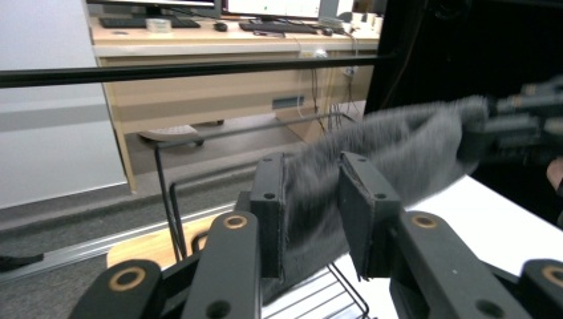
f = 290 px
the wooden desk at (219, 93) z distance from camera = 1.466 metres.
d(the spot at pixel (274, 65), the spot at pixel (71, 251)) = 1.105 metres.
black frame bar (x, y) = (199, 68)
